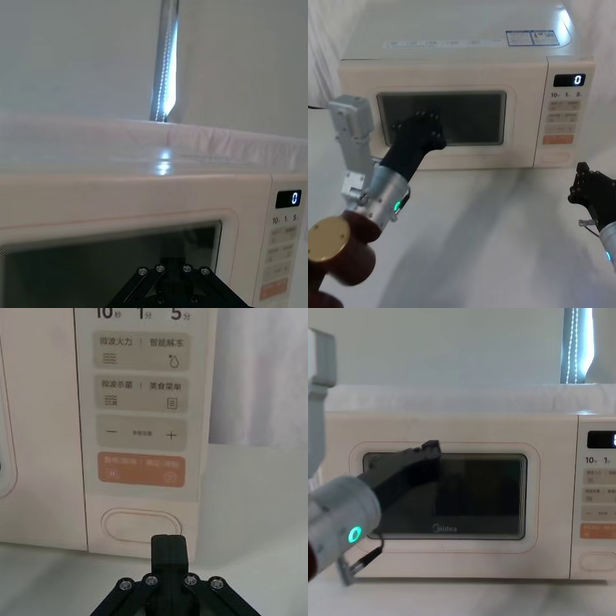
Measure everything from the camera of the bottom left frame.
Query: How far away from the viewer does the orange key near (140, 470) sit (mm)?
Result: 251
